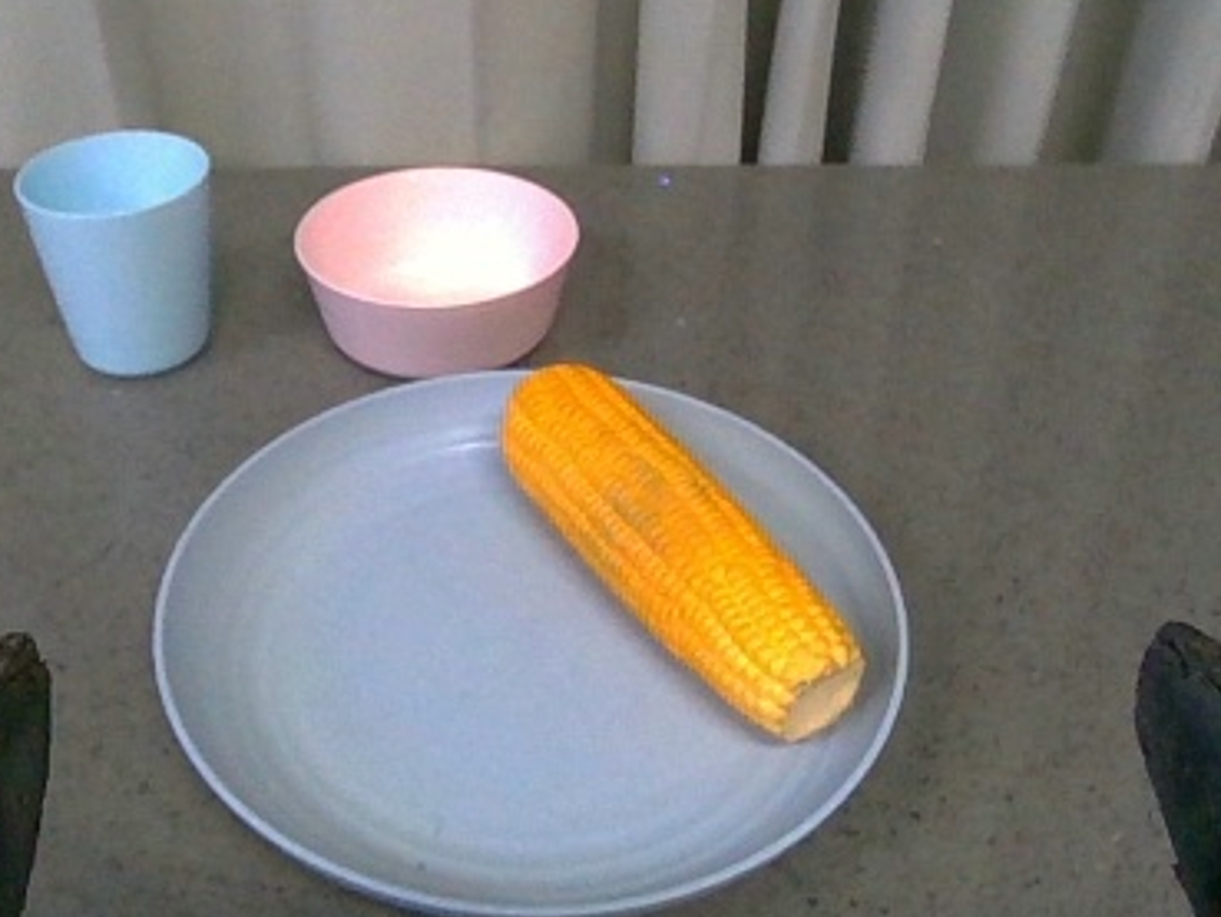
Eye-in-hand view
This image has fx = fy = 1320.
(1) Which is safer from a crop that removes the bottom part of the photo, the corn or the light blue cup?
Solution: The light blue cup
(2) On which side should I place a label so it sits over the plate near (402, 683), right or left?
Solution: Left
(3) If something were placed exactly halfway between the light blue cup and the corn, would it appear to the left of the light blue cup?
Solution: No
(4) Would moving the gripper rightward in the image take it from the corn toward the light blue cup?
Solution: No
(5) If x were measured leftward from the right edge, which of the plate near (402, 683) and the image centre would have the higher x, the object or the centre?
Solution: The object
